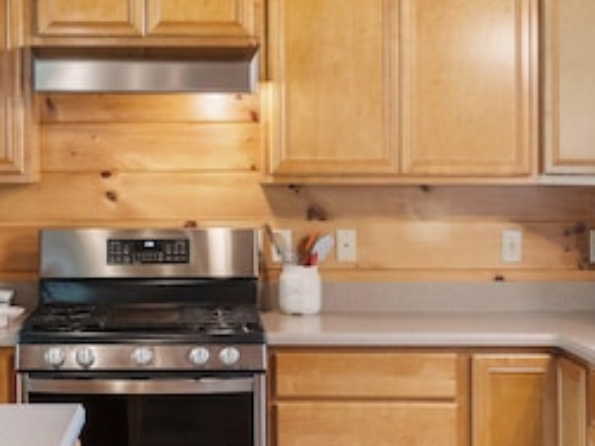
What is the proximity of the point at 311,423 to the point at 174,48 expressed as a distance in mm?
1251

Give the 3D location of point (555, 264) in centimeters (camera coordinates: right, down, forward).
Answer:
(90, 15, 381)

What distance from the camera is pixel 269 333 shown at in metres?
3.19

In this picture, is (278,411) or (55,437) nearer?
(55,437)

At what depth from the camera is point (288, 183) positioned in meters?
3.63

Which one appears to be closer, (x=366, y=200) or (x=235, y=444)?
(x=235, y=444)

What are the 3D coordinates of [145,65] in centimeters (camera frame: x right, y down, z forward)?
(-48, -50, 318)

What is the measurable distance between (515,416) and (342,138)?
40.2 inches

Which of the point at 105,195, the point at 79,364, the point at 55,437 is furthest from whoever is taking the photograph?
the point at 105,195

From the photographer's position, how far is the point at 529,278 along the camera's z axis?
3798mm

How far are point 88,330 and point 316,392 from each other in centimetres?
72

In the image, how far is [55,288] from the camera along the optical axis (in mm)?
3506

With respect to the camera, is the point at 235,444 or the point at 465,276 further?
the point at 465,276

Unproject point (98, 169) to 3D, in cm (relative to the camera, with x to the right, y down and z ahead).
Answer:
(-71, -19, 359)

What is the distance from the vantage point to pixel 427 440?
3.22 m

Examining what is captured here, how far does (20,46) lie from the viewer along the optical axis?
325 cm

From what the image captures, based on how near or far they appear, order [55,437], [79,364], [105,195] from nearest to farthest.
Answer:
[55,437], [79,364], [105,195]

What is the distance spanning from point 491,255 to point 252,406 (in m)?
1.16

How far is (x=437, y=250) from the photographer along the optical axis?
377 cm

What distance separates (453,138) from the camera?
347 cm

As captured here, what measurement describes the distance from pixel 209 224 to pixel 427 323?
83cm

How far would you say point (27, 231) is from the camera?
357cm

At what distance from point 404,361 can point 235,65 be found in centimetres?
105
